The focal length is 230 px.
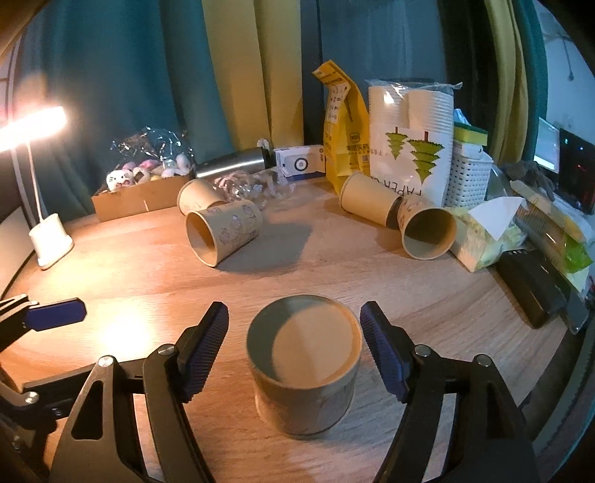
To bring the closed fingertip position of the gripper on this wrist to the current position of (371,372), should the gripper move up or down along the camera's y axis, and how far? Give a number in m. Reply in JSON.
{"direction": "down", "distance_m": 0.065}

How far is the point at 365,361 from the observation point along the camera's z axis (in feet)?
0.525

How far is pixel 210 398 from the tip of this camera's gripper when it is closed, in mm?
105

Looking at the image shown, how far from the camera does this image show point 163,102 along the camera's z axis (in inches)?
16.35

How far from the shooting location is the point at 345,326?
0.103m

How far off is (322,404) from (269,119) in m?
0.521

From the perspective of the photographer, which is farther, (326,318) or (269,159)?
(269,159)

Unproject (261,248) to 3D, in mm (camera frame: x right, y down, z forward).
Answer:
(-43, 7, 300)

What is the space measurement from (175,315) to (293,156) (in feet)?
1.368

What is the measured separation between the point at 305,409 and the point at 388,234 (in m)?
0.273

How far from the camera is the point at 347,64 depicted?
51.5cm

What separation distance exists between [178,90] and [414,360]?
58.6cm

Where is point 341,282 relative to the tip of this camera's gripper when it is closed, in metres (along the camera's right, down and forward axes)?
(0.049, 0.005, 0.111)

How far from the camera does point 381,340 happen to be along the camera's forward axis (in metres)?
0.087

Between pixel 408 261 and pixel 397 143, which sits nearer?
pixel 408 261

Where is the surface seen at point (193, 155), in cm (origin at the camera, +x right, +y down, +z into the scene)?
(-23.2, -20.3, 46.8)

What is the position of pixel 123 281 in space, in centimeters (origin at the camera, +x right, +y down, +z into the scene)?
(-23.2, 5.3, 24.4)

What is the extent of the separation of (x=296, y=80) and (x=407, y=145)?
0.294 m

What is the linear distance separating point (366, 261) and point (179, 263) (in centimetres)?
24.1

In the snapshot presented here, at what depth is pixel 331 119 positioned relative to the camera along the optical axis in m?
0.412

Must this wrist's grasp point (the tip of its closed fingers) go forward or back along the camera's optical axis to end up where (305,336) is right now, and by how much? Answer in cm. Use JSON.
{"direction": "back", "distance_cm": 2.8}

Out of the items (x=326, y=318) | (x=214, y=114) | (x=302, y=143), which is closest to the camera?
(x=326, y=318)

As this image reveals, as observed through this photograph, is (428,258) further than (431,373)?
Yes

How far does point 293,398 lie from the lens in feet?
0.265

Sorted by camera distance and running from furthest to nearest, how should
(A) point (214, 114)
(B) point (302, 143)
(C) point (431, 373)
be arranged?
(B) point (302, 143), (A) point (214, 114), (C) point (431, 373)

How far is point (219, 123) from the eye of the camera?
43.1 centimetres

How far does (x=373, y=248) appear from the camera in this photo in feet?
0.942
